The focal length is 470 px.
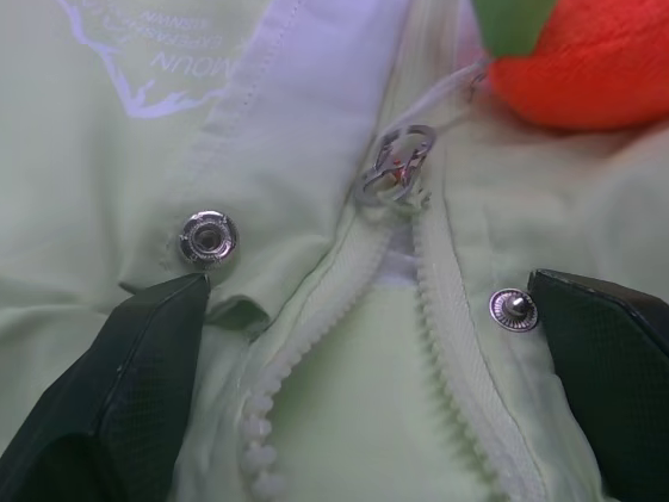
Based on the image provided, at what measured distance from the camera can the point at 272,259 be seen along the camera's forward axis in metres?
0.101

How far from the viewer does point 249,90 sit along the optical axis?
0.121m

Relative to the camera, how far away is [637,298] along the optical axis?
0.259 feet

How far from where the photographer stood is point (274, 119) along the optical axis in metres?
0.118

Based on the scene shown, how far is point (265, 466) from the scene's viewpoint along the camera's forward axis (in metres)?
0.077

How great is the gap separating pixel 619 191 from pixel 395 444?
0.255 feet

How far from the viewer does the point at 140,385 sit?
0.066 meters

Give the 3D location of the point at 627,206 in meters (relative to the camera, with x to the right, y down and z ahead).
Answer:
(0.067, -0.010, 0.109)

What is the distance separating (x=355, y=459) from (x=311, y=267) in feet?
0.132

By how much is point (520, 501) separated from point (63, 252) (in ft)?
0.319

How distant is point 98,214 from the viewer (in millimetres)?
102

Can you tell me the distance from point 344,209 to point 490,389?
0.051 metres

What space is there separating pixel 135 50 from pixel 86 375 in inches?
4.16

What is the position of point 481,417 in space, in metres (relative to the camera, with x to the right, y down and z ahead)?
(0.027, 0.030, 0.086)

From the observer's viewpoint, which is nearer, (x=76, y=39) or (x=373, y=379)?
(x=373, y=379)

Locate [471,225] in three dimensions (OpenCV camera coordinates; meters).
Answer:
(0.032, -0.006, 0.111)

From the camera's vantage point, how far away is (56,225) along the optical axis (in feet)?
0.322

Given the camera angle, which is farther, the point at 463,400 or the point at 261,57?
the point at 261,57

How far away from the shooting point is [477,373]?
91 mm
